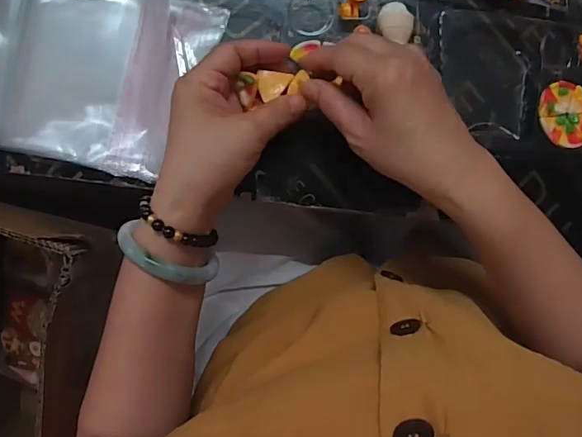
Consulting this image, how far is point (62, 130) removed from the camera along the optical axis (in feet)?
1.30

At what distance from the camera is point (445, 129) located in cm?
29.0

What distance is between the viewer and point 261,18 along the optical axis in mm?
387

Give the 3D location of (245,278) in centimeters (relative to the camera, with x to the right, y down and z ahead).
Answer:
(-4.5, 6.0, 50.1)

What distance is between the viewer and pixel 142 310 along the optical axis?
1.045 ft

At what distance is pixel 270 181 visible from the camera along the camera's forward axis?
1.311 feet

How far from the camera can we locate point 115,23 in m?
0.39

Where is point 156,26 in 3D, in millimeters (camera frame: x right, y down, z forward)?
(-107, -150, 370)

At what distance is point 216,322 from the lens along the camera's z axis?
19.15 inches

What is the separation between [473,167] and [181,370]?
0.24 meters

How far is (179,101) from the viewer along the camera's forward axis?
30.4 centimetres

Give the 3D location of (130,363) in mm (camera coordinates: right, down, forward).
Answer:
(-108, 98, 320)

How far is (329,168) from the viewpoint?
1.290 feet
